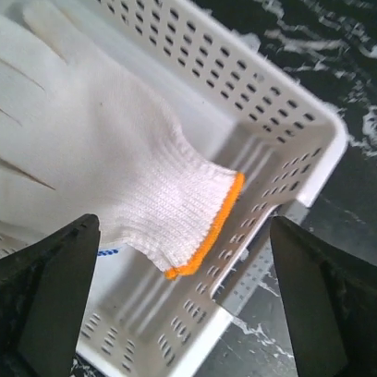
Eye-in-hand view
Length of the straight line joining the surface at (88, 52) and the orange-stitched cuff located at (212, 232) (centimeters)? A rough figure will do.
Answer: 16 centimeters
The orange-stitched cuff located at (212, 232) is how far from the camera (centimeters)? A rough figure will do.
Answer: 24 centimeters
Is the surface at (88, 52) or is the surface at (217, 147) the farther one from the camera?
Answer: the surface at (217, 147)
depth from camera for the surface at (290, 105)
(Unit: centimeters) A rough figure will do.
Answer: 25 centimeters
